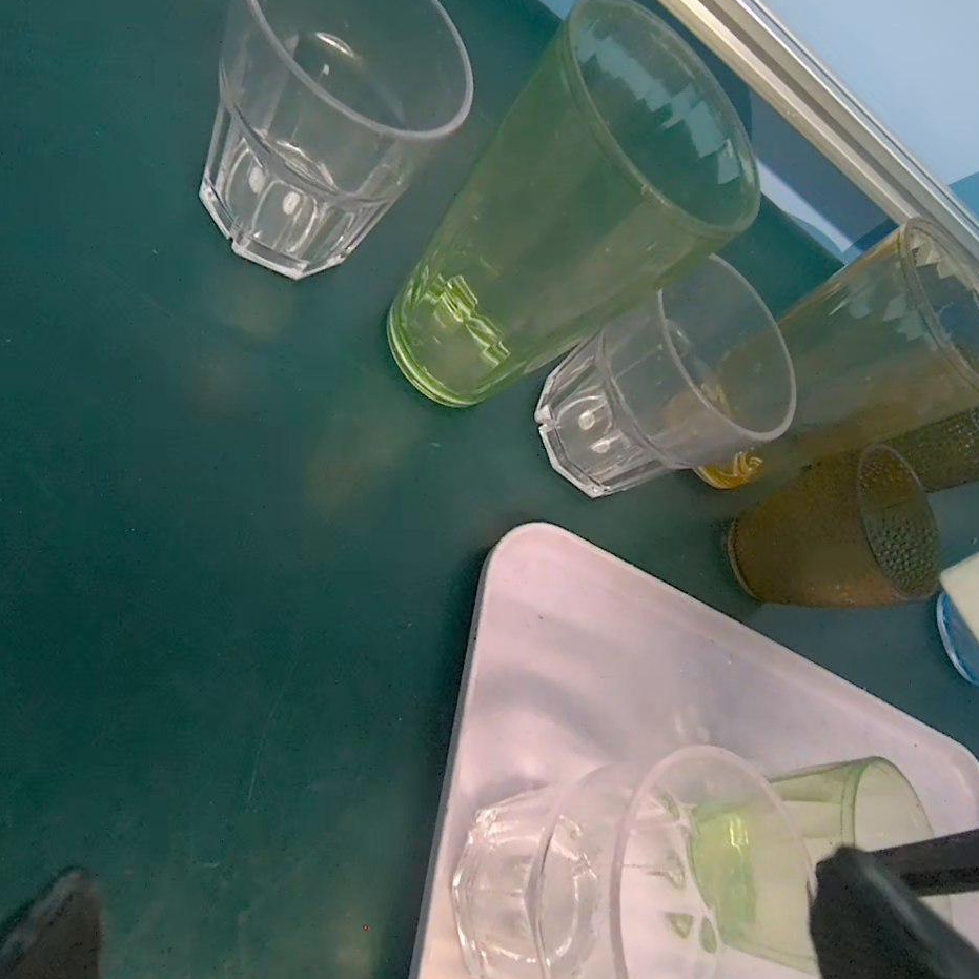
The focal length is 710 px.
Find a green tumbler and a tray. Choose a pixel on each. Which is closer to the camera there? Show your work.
Green tumbler: pixel (607, 192), depth ≈ 20.0 cm
Tray: pixel (607, 670), depth ≈ 30.6 cm
Depths: 20.0 < 30.6
Closer: green tumbler
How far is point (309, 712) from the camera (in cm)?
23.5
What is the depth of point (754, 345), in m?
0.309
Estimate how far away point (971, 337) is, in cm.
32.2
